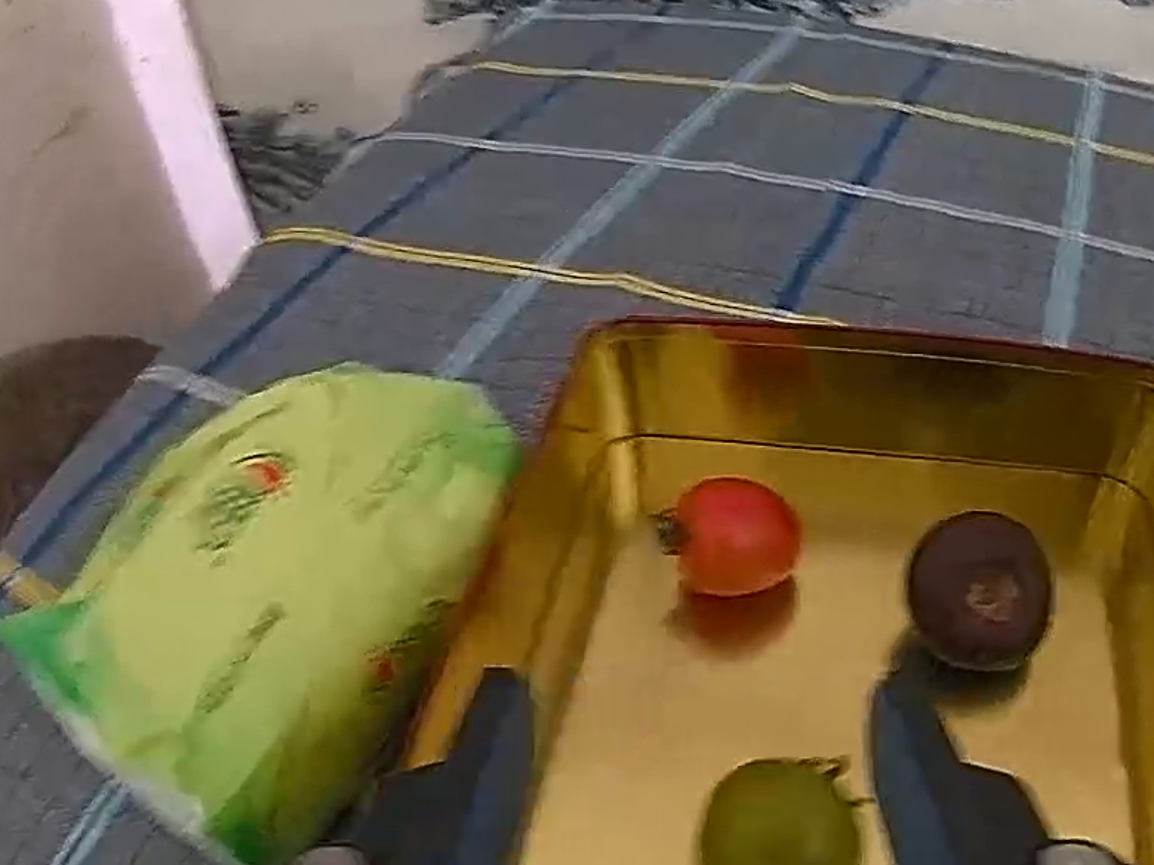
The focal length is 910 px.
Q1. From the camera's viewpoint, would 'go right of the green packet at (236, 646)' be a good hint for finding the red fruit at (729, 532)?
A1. yes

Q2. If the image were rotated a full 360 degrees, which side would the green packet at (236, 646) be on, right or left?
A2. left

